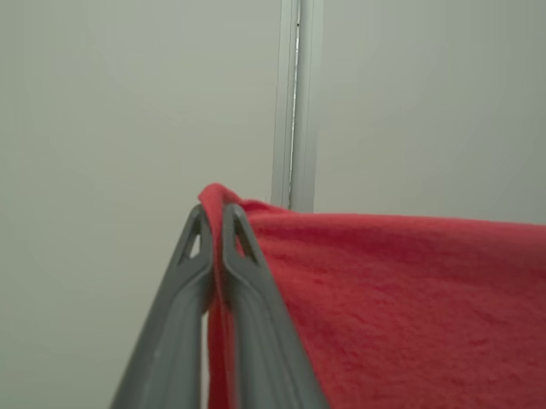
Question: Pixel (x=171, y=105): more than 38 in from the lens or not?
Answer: No

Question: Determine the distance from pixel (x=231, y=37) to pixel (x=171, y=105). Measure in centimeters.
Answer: 15.1 cm

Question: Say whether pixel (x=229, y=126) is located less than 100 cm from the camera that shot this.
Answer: Yes

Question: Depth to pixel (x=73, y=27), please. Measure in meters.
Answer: 0.449 m

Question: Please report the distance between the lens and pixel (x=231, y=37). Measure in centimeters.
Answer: 52.5 cm

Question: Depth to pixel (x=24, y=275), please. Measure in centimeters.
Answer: 43.5 cm

